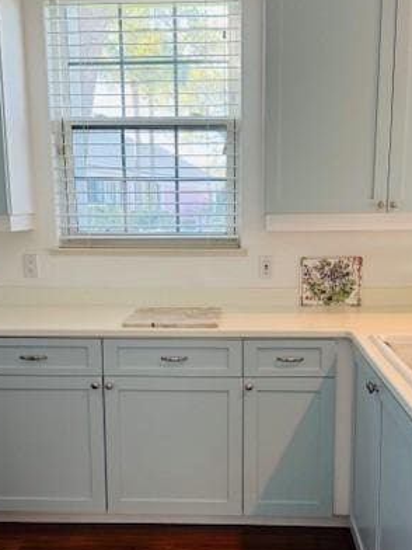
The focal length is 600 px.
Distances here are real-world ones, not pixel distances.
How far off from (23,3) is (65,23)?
7.6 inches

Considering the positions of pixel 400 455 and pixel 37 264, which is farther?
pixel 37 264

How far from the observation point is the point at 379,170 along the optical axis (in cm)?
245

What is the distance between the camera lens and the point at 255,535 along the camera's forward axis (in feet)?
8.01

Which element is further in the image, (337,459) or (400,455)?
(337,459)

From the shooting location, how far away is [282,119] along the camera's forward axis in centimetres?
247

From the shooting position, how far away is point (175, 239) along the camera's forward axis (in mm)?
2903

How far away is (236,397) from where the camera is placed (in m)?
2.40

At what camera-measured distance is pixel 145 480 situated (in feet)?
8.10

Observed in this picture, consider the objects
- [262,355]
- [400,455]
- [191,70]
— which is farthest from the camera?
[191,70]

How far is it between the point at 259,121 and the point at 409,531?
1.92 meters

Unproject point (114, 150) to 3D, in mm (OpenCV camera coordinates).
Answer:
(-431, -580, 2909)

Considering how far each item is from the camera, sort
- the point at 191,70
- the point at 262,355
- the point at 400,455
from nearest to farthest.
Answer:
the point at 400,455 < the point at 262,355 < the point at 191,70

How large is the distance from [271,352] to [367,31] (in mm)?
1310

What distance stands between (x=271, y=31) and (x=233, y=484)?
1.83 m

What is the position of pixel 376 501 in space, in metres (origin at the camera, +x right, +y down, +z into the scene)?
(0.55, 0.72, 1.86)

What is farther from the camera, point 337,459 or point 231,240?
point 231,240

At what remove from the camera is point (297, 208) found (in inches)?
98.3

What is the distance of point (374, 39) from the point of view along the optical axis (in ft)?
7.90

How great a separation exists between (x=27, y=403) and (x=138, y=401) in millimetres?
460

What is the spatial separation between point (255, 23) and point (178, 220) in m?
0.94

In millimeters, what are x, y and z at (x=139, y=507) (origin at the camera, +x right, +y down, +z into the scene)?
(-281, 980, 2482)

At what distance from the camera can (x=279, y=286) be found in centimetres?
285
